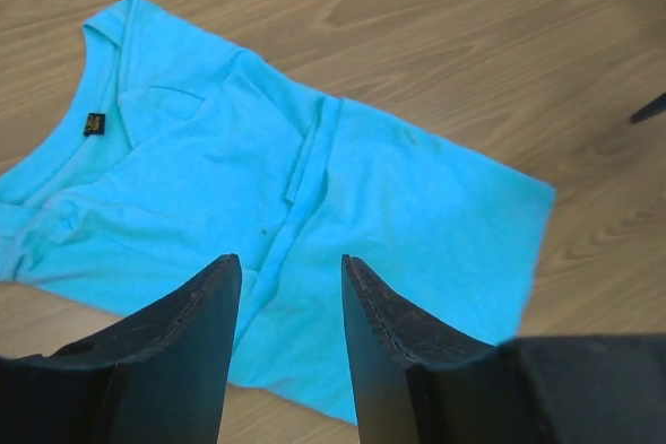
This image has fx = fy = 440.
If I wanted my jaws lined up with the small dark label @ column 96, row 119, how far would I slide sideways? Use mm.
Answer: left: 152
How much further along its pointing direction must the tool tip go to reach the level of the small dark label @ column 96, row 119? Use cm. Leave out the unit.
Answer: 18.3
